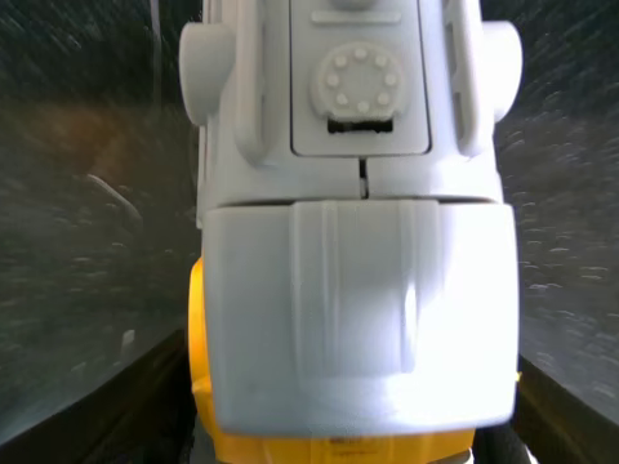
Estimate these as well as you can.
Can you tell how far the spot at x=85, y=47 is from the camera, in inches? 6.4 inches
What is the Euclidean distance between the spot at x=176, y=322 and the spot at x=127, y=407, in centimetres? 7.6 centimetres
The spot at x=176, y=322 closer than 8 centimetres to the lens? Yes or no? No
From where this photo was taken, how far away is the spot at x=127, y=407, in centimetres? 7.0 centimetres
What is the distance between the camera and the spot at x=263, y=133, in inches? 2.8 inches
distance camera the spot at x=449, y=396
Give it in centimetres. 6.5 centimetres
